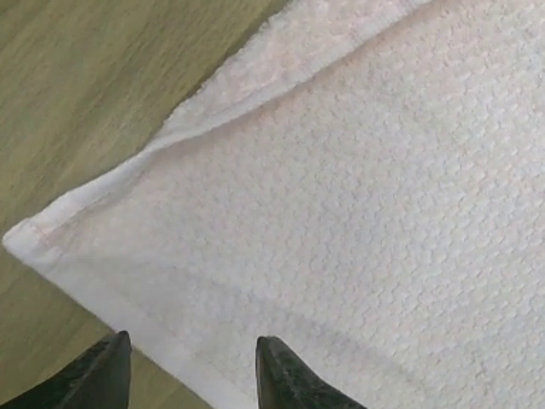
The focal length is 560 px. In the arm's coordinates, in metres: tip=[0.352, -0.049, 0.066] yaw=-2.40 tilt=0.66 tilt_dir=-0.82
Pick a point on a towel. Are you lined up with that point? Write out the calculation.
Towel: pixel (410, 188)
Where the gripper would land, going straight down: (200, 296)
Gap right in the picture ~ 0.073 m
Gap up in the picture ~ 0.037 m
Picture right, in the arm's axes = (cos(yaw), sin(yaw)) = (cos(-2.40), sin(-2.40)) = (-0.737, -0.675)
Picture up, in the arm's axes = (-sin(yaw), cos(yaw)) = (0.675, -0.737)
Move = gap right * picture right + gap up * picture up = 0.073 * (-0.737, -0.675) + 0.037 * (0.675, -0.737) = (-0.029, -0.077) m
Goal = tip + move = (0.352, -0.049) + (-0.029, -0.077) = (0.323, -0.126) m
Distance to move = sqrt((-0.029)**2 + (-0.077)**2) = 0.082 m
Lined up (within 0.02 m)? 0.082 >= 0.02, so no
